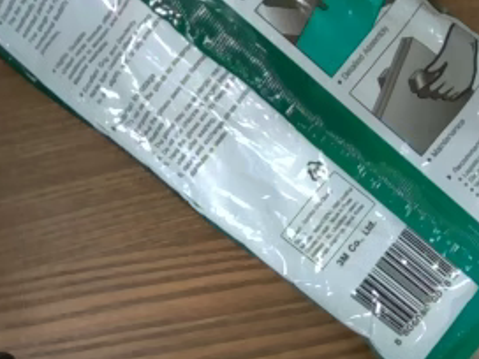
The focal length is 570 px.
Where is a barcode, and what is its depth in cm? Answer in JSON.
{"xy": [409, 278], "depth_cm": 23.2}
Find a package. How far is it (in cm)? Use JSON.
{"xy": [390, 159], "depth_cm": 22.5}
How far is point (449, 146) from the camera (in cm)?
22.7
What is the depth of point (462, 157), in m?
0.228
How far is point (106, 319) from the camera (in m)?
0.247
